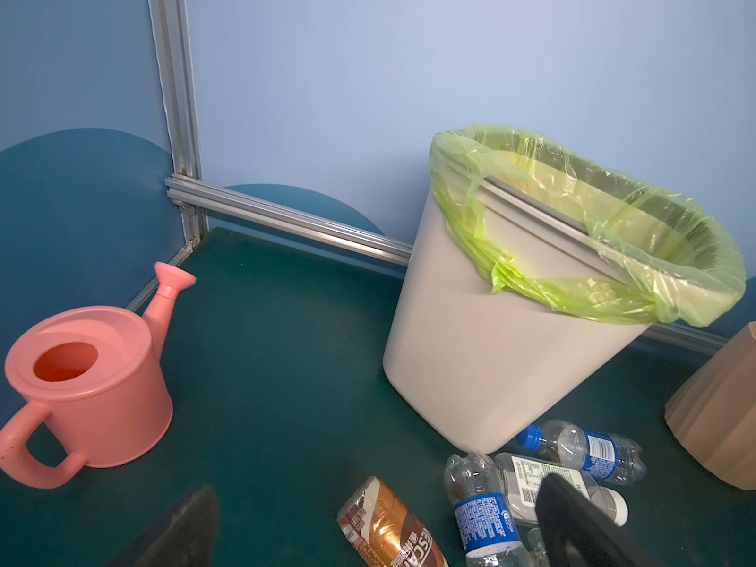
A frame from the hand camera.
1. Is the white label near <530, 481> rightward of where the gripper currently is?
Yes
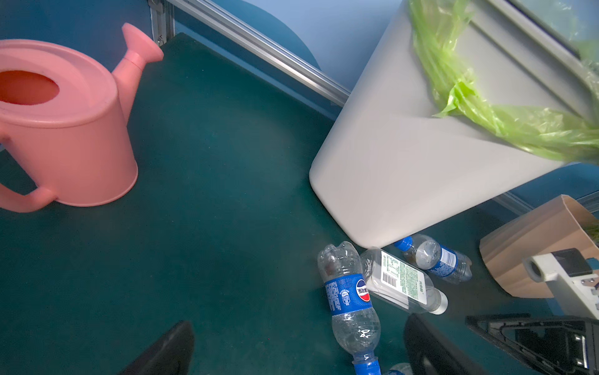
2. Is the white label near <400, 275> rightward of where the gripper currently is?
Yes
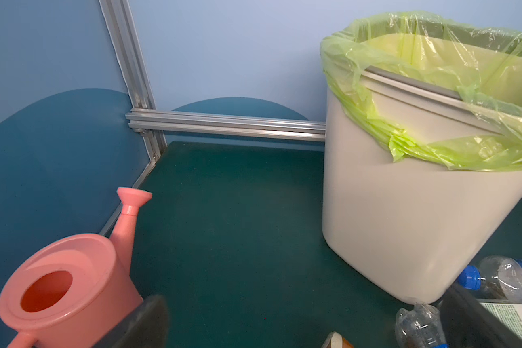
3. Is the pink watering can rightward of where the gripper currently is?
No
